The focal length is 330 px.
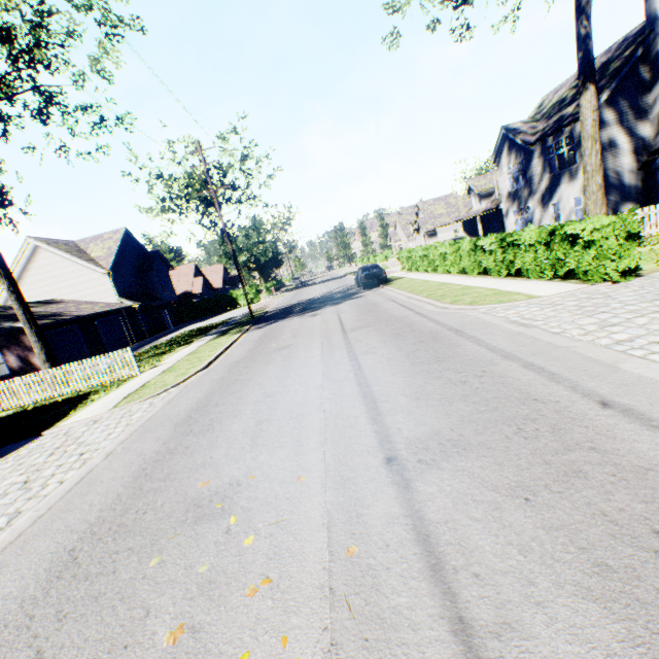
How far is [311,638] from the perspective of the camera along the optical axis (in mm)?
2326

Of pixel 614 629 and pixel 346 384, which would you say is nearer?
pixel 614 629

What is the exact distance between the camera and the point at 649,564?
7.26 feet

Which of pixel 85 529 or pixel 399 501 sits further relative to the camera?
pixel 85 529

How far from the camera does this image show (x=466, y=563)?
8.36 feet

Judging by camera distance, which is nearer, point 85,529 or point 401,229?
point 85,529

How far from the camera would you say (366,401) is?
583cm

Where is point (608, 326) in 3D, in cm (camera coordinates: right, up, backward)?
(515, 5, -610)

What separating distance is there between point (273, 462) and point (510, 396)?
351cm

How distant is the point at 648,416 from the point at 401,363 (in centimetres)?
405

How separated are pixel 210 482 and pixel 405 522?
2840 mm

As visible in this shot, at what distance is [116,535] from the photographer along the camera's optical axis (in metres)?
4.00

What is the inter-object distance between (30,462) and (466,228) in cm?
4251

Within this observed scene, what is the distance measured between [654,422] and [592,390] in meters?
0.87

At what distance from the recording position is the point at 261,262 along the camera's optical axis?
61438mm

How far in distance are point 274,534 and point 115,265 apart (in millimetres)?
34949

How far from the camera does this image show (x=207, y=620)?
105 inches

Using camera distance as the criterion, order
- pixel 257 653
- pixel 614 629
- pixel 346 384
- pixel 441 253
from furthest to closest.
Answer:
pixel 441 253
pixel 346 384
pixel 257 653
pixel 614 629

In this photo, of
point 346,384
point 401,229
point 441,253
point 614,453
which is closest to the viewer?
point 614,453

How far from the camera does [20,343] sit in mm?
20578

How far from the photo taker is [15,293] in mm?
14539

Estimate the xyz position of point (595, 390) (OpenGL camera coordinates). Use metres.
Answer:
(3.48, -0.80, -4.31)

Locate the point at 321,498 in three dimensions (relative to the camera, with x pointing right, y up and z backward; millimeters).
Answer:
(-87, -1903, -3701)
